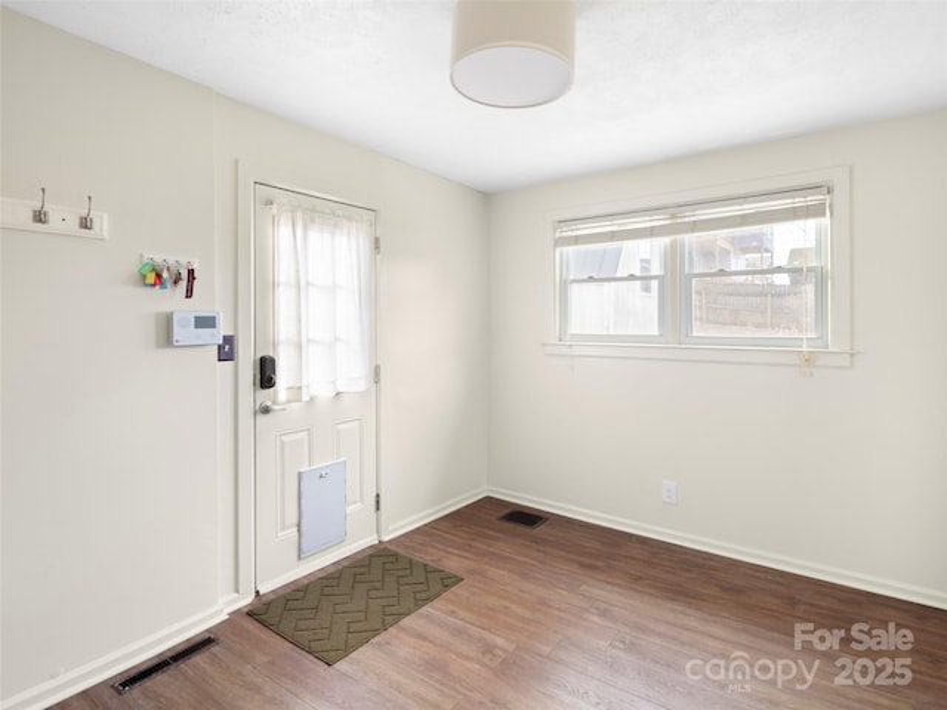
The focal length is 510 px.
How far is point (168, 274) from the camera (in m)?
2.264
